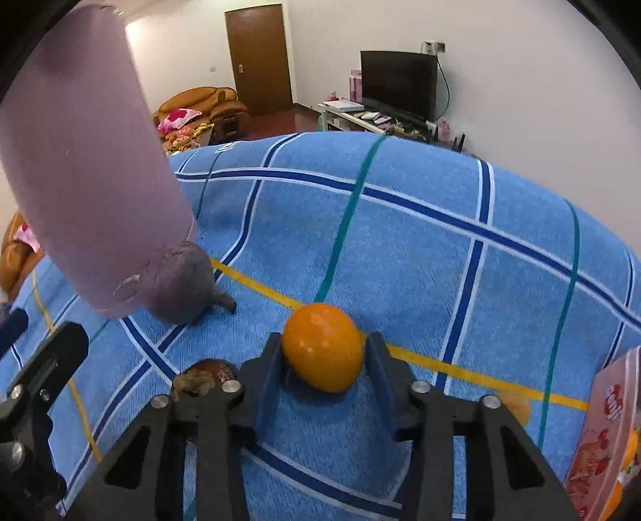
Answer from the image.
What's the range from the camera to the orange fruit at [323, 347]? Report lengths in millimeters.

Roughly 97 millimeters.

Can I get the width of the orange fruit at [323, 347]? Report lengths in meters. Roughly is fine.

Roughly 0.04 meters.

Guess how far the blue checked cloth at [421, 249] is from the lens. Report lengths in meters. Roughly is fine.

Roughly 0.13 meters.

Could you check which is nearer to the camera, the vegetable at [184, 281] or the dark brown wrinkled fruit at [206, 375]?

The dark brown wrinkled fruit.

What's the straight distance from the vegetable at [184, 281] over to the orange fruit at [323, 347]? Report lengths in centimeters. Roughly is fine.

Roughly 8 centimeters.

